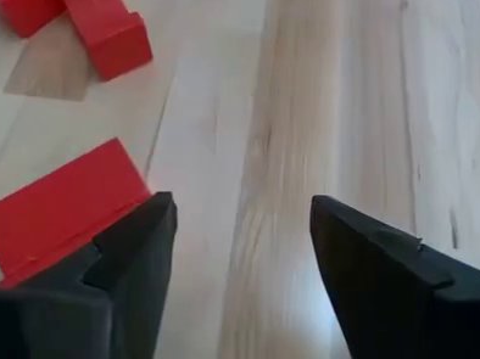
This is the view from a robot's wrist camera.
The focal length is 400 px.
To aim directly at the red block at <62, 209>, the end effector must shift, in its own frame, down.
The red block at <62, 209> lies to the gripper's left.
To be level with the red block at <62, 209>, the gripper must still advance 0.036 metres.
